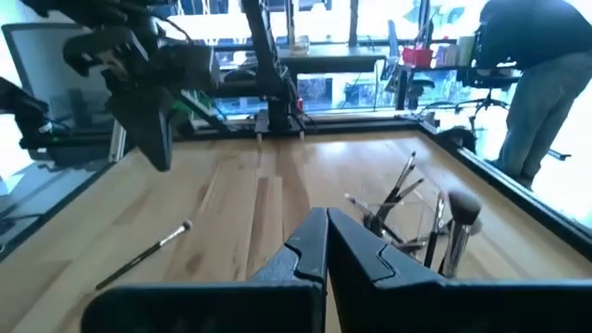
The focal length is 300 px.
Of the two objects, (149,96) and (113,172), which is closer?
(149,96)

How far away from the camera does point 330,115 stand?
0.89 m

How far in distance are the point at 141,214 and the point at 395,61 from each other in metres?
2.75

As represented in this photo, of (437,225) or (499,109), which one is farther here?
(499,109)

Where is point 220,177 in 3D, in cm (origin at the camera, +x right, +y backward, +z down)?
(-15.7, -58.1, 2.0)

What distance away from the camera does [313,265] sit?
0.212 ft

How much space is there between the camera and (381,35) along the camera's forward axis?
3.34 metres

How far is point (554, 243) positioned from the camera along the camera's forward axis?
38.5cm

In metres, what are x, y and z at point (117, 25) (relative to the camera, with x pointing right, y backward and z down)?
(-0.192, -0.309, -0.147)

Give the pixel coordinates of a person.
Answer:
[536,83]

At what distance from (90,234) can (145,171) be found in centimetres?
20.3

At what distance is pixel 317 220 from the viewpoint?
3.59 inches

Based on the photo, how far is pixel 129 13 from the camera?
320mm

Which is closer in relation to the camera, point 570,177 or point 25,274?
point 25,274

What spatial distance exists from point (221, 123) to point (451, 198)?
2.046 ft

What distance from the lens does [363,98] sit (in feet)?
11.36

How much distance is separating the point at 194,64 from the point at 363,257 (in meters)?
0.31

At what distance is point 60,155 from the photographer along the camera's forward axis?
27.39 inches
